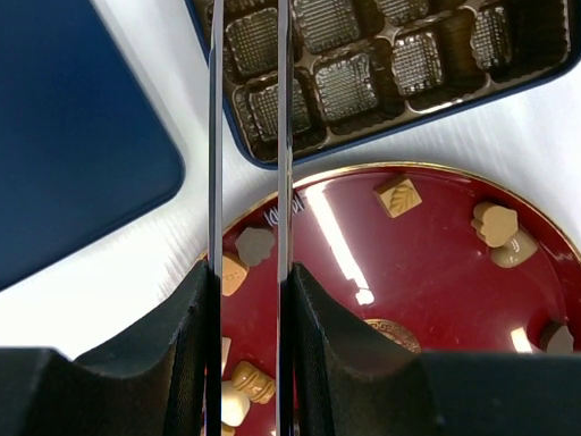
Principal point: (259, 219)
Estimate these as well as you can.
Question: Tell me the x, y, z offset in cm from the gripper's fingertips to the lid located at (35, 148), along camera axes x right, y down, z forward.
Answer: -14.6, -6.6, 14.6

